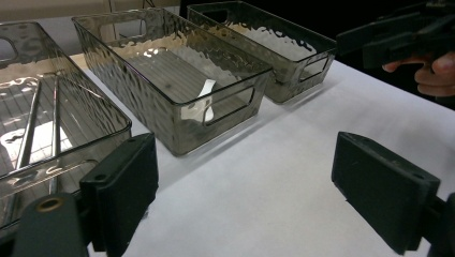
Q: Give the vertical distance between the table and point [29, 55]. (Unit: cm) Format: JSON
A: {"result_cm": 3}
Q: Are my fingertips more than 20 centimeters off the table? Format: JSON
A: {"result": false}
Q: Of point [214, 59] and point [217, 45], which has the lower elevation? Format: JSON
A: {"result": "point [214, 59]"}
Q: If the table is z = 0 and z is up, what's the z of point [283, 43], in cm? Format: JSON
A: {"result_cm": 3}
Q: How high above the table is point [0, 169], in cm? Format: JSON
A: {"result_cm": 0}
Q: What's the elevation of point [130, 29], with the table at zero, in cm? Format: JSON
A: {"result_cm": 4}
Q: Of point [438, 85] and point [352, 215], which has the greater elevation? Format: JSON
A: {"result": "point [438, 85]"}
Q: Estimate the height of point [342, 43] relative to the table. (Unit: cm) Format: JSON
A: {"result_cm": 12}
